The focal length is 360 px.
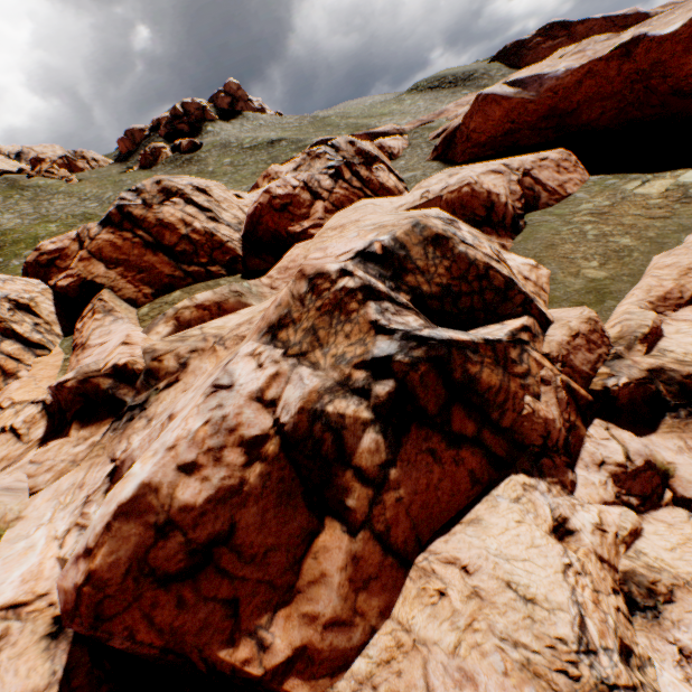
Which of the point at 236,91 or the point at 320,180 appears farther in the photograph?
the point at 236,91

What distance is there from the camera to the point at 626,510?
29.4 feet

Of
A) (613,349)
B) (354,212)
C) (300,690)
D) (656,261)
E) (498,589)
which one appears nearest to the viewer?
(498,589)

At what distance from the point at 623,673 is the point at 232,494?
735cm

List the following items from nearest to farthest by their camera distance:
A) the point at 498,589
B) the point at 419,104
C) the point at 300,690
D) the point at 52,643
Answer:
1. the point at 498,589
2. the point at 300,690
3. the point at 52,643
4. the point at 419,104

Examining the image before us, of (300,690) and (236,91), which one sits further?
(236,91)

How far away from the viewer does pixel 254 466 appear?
26.0 feet

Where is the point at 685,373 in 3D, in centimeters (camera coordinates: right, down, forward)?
(975, 79, 1029)

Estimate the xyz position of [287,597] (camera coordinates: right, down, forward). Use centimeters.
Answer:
(-122, 520, 738)

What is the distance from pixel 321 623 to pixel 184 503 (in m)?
3.60

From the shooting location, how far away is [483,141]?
34.7 meters

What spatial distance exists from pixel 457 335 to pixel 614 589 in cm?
635

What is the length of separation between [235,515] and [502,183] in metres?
23.8

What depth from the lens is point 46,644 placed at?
27.4 ft

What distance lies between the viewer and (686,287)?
1280 centimetres

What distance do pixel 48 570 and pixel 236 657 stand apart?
643 centimetres

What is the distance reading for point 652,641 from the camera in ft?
23.4

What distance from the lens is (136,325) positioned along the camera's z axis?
23.4 meters

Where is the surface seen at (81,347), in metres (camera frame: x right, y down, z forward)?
(-16.24, 0.11, 21.94)

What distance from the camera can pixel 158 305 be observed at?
83.4 ft

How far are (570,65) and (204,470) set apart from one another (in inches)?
1578

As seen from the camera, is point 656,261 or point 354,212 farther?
point 354,212

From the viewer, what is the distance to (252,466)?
7.98 m
